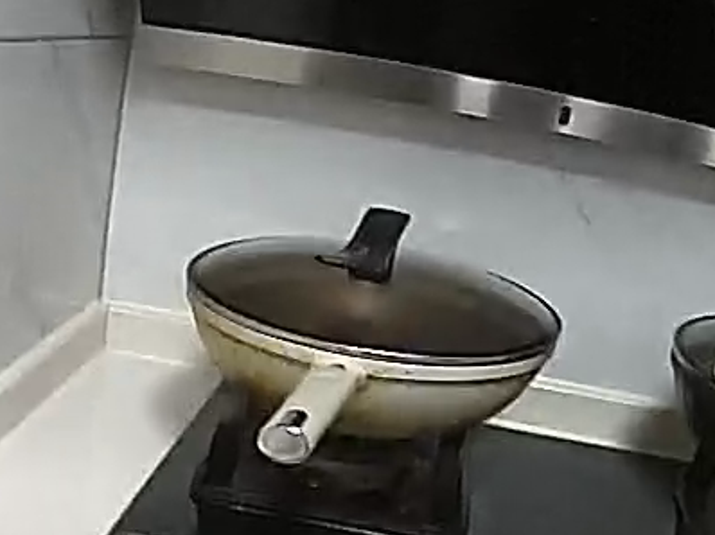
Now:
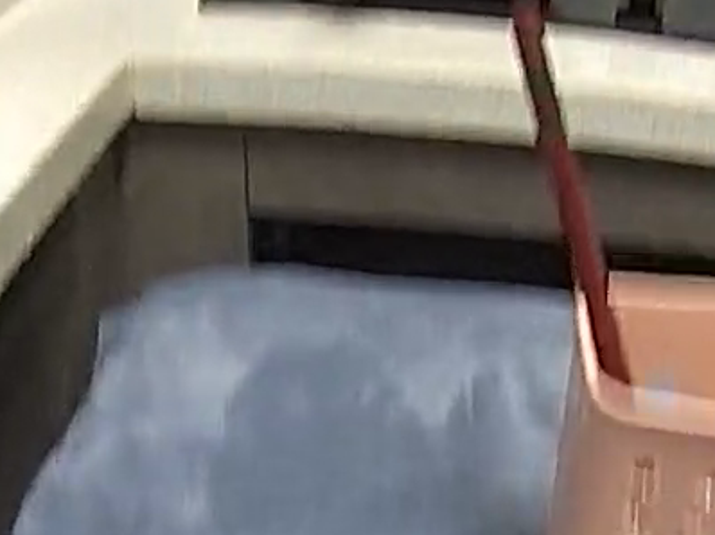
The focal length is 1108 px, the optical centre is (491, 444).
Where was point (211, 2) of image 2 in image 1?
out of view
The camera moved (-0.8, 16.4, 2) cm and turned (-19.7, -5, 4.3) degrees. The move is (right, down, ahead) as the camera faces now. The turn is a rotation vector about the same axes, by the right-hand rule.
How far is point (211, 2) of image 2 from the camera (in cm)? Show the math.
In image 1: out of view, so can't triangulate
Depth ≈ 76.2 cm
